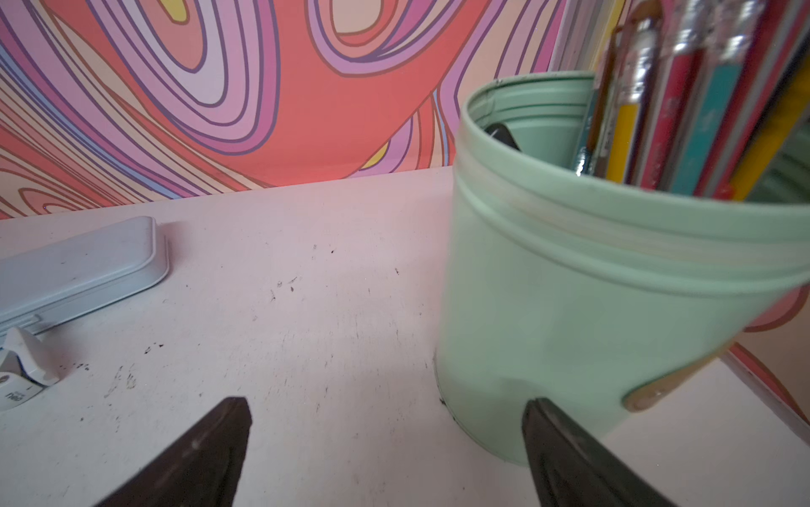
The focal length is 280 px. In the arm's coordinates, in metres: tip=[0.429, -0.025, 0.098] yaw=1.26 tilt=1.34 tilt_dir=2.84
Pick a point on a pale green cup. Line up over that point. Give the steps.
Pale green cup: at (606, 280)
Spot straight below the gripper: (398, 490)
Offset right in the picture ≈ 0.055 m
Offset up in the picture ≈ 0.010 m
Picture right, in the arm's axes = (cos(yaw), sin(yaw)) = (cos(1.26), sin(1.26)) = (0.306, 0.952)
Picture up, in the arm's axes = (-sin(yaw), cos(yaw)) = (-0.952, 0.306)
Move = offset right * picture right + offset up * picture up = 0.055 * (0.306, 0.952) + 0.010 * (-0.952, 0.306) = (0.007, 0.055) m
Goal = tip + move = (0.429, -0.025) + (0.007, 0.055) = (0.436, 0.030) m
Length of the move = sqrt(0.007^2 + 0.055^2) = 0.055 m
Lined up before the move (within 0.02 m)? 0.055 >= 0.02, so no
